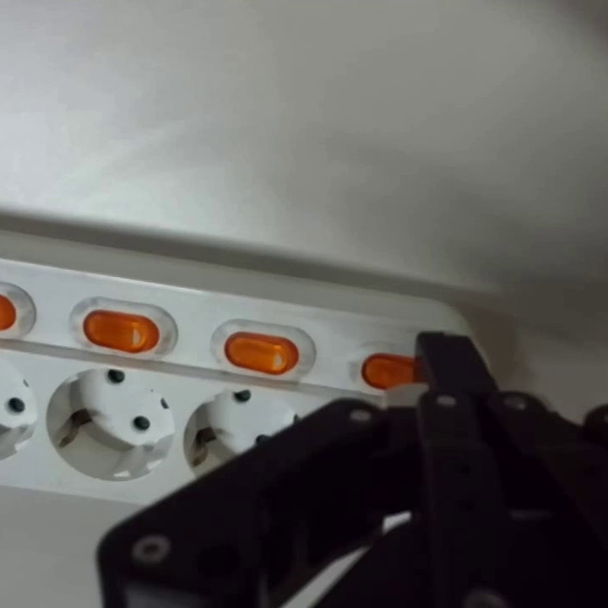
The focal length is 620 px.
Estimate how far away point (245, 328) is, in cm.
18.6
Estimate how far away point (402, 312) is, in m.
0.196
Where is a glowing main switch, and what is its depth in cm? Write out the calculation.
Pixel: (124, 332)
Opposite edges: (83, 326), (159, 337)
Size in pixels = sqrt((159 - 83)**2 + (337 - 326)**2) = 77 px
Real size ~ 2.3 cm
Distance = focal length * real size / size in pixels = 620 * 2.3 / 77 = 18.5 cm
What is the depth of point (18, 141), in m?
0.202
